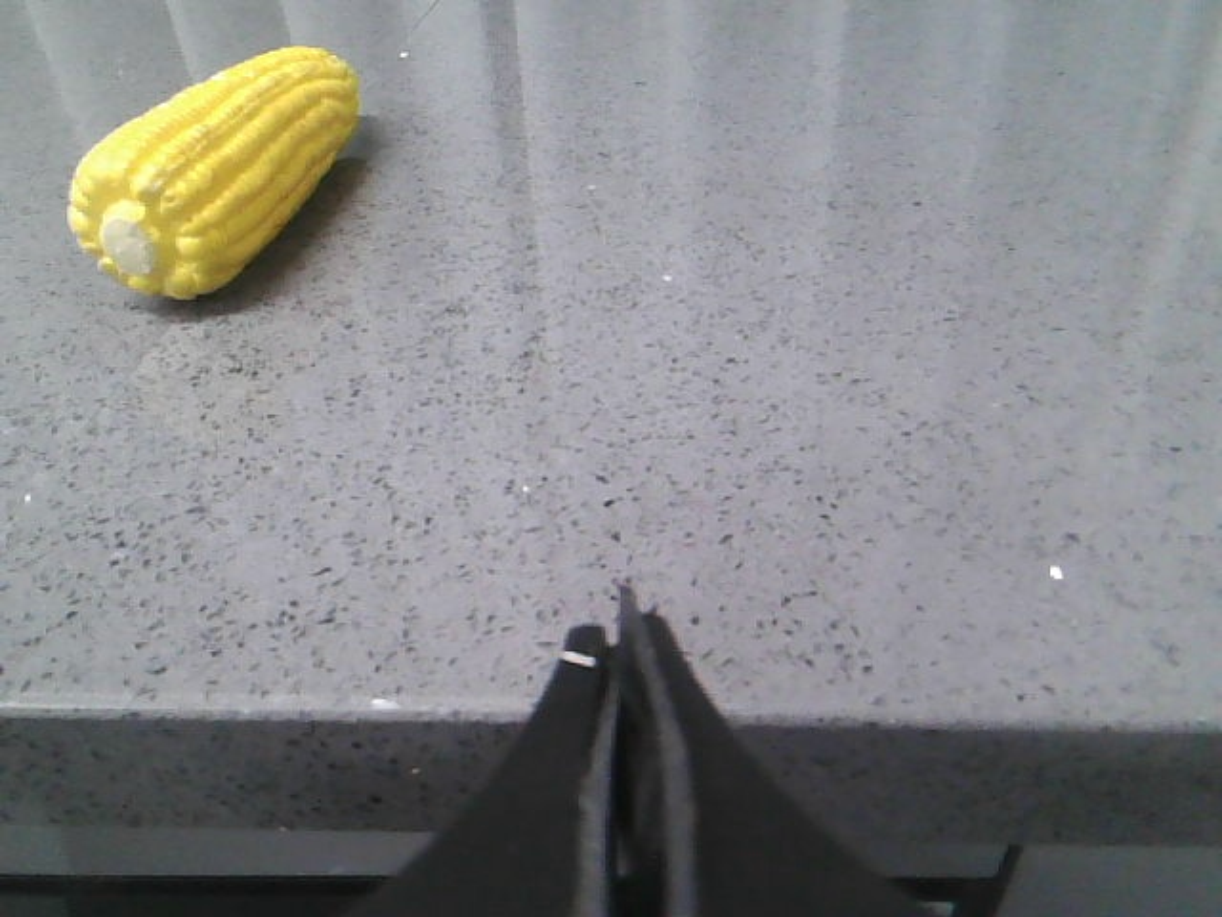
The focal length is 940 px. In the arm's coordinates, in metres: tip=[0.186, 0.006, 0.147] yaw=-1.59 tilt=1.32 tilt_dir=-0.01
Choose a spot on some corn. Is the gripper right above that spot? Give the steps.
Corn: pixel (180, 195)
Spot straight below the gripper: (649, 886)
Gap right in the image ≈ -0.121 m
Gap up in the image ≈ 0.180 m
Image right, in the arm's axes = (cos(yaw), sin(yaw)) = (cos(-1.59), sin(-1.59)) = (-0.019, -1.000)
Image up, in the arm's axes = (-sin(yaw), cos(yaw)) = (1.000, -0.019)
Move = gap right * image right + gap up * image up = -0.121 * (-0.019, -1.000) + 0.180 * (1.000, -0.019) = (0.182, 0.118) m
New position = tip + move = (0.186, 0.006) + (0.182, 0.118) = (0.368, 0.124) m
Distance to move = sqrt(0.182^2 + 0.118^2) = 0.217 m
Lined up (within 0.02 m)? 0.217 >= 0.02, so no
